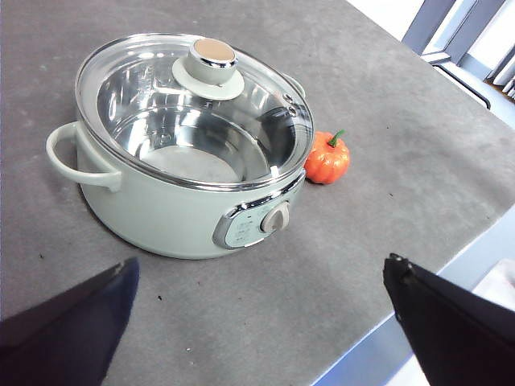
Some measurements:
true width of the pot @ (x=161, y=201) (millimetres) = 226
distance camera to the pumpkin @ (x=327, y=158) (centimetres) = 52
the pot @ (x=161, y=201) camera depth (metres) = 0.32
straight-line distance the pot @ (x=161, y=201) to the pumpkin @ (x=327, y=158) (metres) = 0.28
